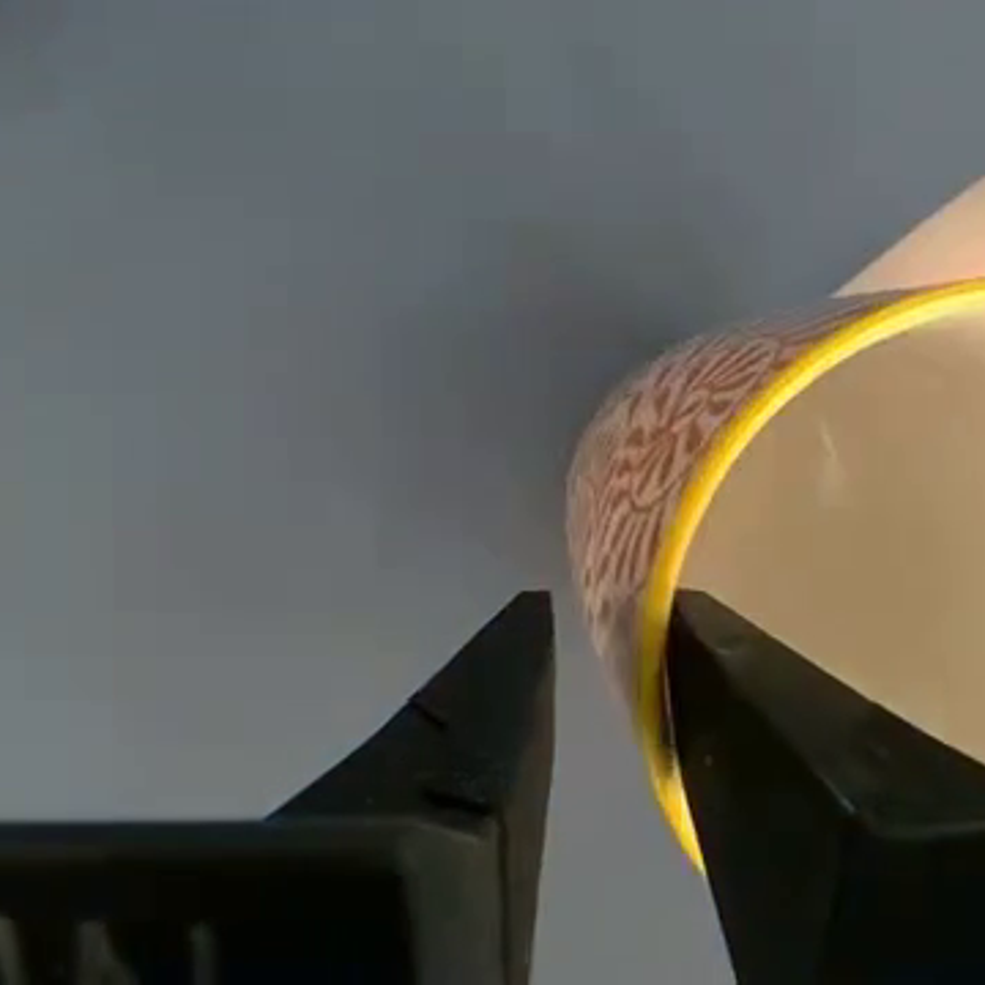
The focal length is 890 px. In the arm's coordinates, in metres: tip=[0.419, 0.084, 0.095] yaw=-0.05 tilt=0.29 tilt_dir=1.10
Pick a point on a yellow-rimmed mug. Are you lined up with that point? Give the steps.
Yellow-rimmed mug: at (967, 469)
Going straight down, the gripper lands at: (541, 531)
Gap right in the image ≈ 0.067 m
Gap up in the image ≈ 0.019 m
Image right, in the arm's axes = (cos(yaw), sin(yaw)) = (cos(-0.05), sin(-0.05)) = (0.999, -0.050)
Image up, in the arm's axes = (-sin(yaw), cos(yaw)) = (0.050, 0.999)
Move = gap right × image right + gap up × image up = 0.067 × (0.999, -0.050) + 0.019 × (0.050, 0.999) = (0.068, 0.016) m
Target = tip + move = (0.419, 0.084) + (0.068, 0.016) = (0.487, 0.100) m
Distance to move = √(0.068² + 0.016²) = 0.070 m
Lined up (within 0.02 m)? 0.070 ≥ 0.02, so no
